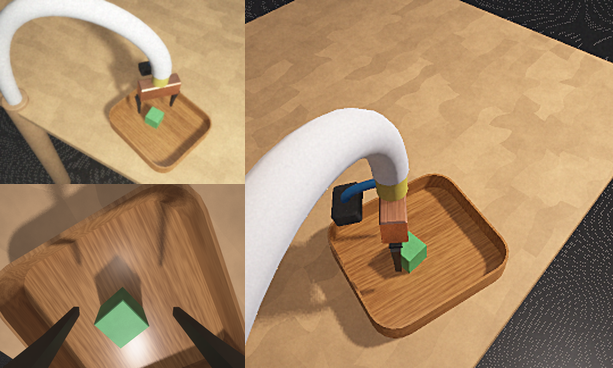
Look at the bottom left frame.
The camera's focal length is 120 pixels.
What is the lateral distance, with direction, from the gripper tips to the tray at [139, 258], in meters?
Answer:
Right 0.019m
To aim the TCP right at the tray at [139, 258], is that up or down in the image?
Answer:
Up
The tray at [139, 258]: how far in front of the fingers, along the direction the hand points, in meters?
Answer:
0.044m
